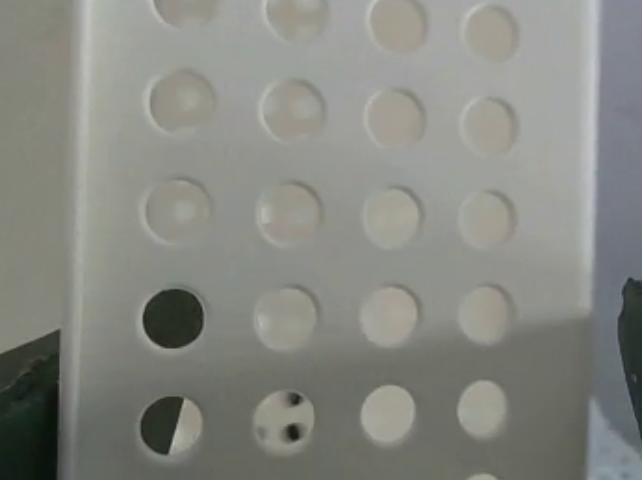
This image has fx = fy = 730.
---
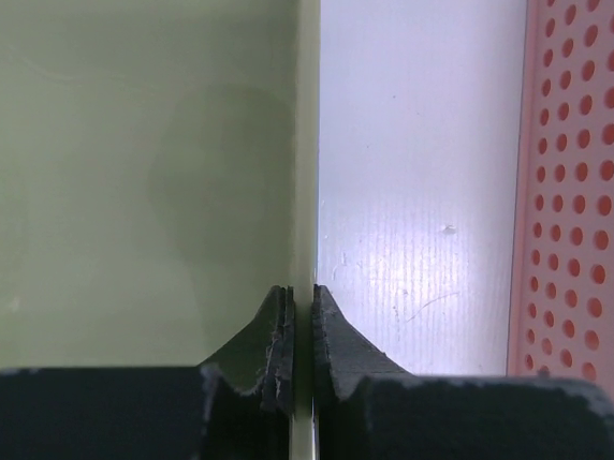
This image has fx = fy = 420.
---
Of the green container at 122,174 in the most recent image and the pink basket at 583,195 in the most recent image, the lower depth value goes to the pink basket.
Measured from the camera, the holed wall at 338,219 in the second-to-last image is 11.1cm away.
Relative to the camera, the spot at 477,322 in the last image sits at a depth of 24.3cm.
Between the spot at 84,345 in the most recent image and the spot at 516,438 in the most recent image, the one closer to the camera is the spot at 516,438 in the most recent image.
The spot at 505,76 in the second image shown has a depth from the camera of 22.9cm.
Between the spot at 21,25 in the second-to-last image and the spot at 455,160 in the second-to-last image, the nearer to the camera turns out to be the spot at 455,160 in the second-to-last image.
